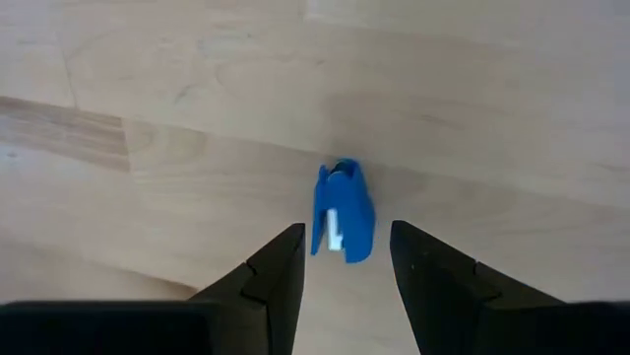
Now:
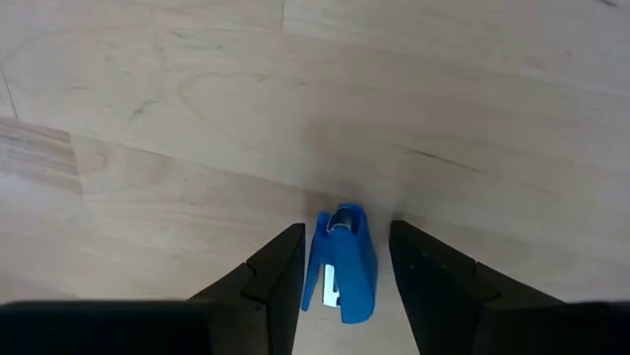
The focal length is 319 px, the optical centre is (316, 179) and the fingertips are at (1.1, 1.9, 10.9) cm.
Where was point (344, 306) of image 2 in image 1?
[347, 247]
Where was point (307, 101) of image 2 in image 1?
[325, 78]
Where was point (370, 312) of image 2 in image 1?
[369, 251]
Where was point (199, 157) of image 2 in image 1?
[232, 132]
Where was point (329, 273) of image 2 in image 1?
[332, 219]
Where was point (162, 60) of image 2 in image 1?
[202, 50]
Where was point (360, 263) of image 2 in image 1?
[358, 206]
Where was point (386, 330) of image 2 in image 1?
[382, 269]
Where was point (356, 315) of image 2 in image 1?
[358, 254]
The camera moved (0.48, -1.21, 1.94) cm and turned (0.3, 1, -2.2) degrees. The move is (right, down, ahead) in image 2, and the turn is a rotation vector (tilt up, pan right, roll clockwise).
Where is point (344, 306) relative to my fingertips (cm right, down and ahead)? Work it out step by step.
In image 1: (347, 247)
Lens distortion: small
Without the rotation = (347, 247) rotated by (-0.3, -1, 2.2) degrees = (339, 250)
Shift in y = 250 - 306 = -56 px
Pixels from centre = 250 - 179 = 71 px
Depth = (focal length × move down - pixels from centre × move ahead) / shift = (319 × (-1.21) - 71 × 1.94) / (-56) = (-385.99 - 137.74) / (-56) = -523.73 / (-56) = 9.4 cm
Right of the camera = (x - centre x) × depth / focal length = (344 - 316) × 9.4 / 319 = 0.8 cm
Down from the camera = (y - centre y) × depth / focal length = (306 - 179) × 9.4 / 319 = 3.7 cm
From the fingertips = (right, down, depth) - fingertips = (0.8, 3.7, 9.4) - (1.1, 1.9, 10.9) = (-0.3, 1.8, -1.5) cm
Is that point where the fingertips would close? maybe
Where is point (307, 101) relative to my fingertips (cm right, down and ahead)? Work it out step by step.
In image 1: (325, 78)
Lens distortion: small
Without the rotation = (325, 78) rotated by (-0.3, -1, 2.2) degrees = (323, 80)
Shift in y = 80 - 101 = -21 px
Pixels from centre = 80 - 179 = -99 px
Depth = (focal length × move down - pixels from centre × move ahead) / shift = (319 × (-1.21) - (-99) × 1.94) / (-21) = (-385.99 - (-192.06)) / (-21) = -193.93 / (-21) = 9.2 cm
Right of the camera = (x - centre x) × depth / focal length = (307 - 316) × 9.2 / 319 = -0.3 cm
Down from the camera = (y - centre y) × depth / focal length = (101 - 179) × 9.2 / 319 = -2.2 cm
From the fingertips = (right, down, depth) - fingertips = (-0.3, -2.2, 9.2) - (1.1, 1.9, 10.9) = (-1.4, -4.1, -1.7) cm
Is that point where the fingertips would close? no
